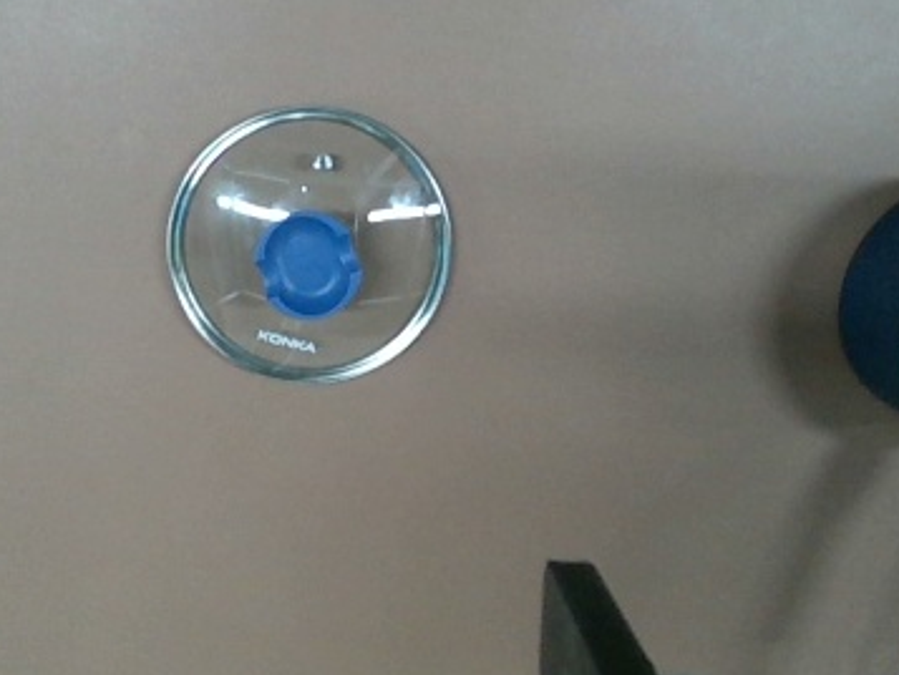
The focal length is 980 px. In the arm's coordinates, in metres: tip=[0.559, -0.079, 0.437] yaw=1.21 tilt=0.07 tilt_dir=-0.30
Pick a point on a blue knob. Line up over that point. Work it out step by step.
Blue knob: at (305, 260)
Where the gripper would land: (296, 251)
Offset right in the picture ≈ 0.005 m
Offset up in the picture ≈ -0.005 m
Picture right, in the arm's axes = (cos(yaw), sin(yaw)) = (cos(1.21), sin(1.21)) = (0.353, 0.936)
Picture up, in the arm's axes = (-sin(yaw), cos(yaw)) = (-0.936, 0.353)
Move = offset right × picture right + offset up × picture up = 0.005 × (0.353, 0.936) + (-0.005) × (-0.936, 0.353) = (0.006, 0.003) m
New position = tip + move = (0.559, -0.079) + (0.006, 0.003) = (0.565, -0.076) m
Length of the move = √(0.006² + 0.003²) = 0.007 m
Lined up to begin with (within 0.02 m)? 0.007 < 0.02, so yes
